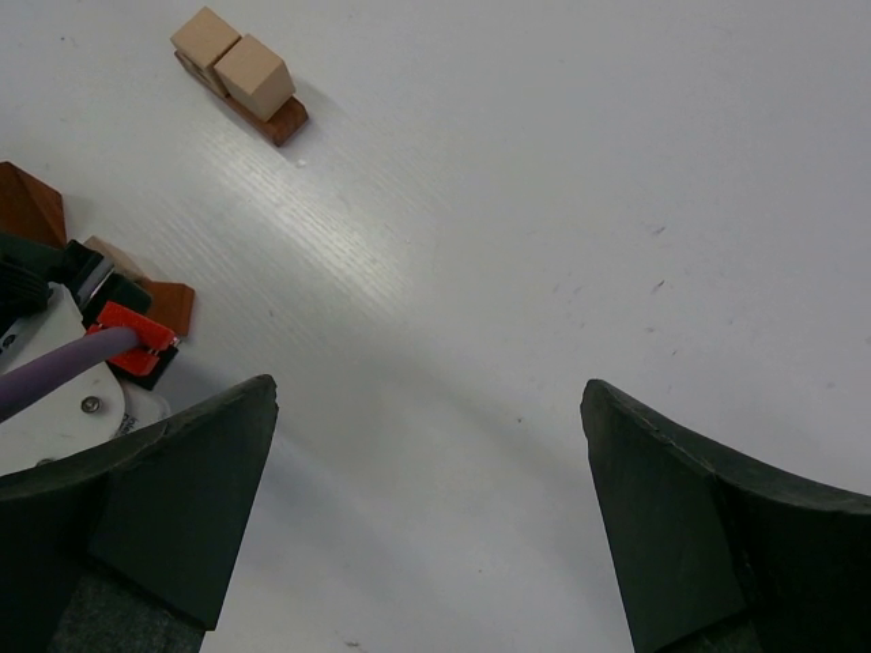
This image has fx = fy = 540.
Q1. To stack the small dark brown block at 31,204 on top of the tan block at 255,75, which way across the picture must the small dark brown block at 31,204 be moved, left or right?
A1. right

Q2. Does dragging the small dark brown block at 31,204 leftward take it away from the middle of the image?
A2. yes

